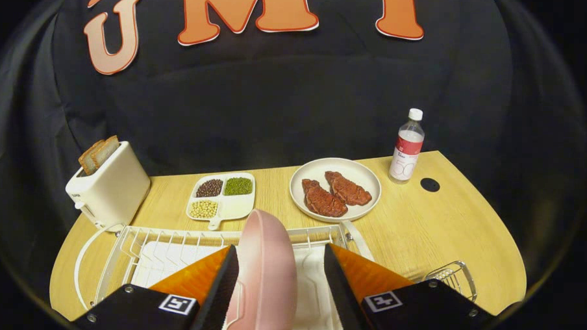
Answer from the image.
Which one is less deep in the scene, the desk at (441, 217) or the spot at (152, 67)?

Pretty sure it's the desk at (441, 217).

